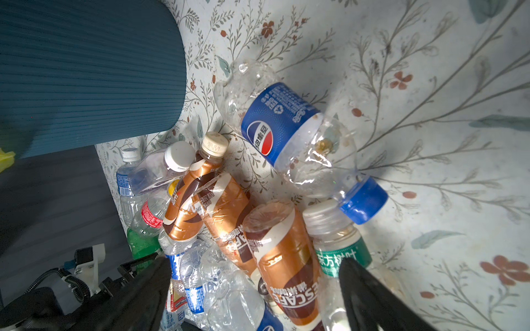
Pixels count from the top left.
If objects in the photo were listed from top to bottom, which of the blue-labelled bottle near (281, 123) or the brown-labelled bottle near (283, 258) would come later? the brown-labelled bottle
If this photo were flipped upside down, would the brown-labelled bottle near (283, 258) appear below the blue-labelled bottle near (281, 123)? no
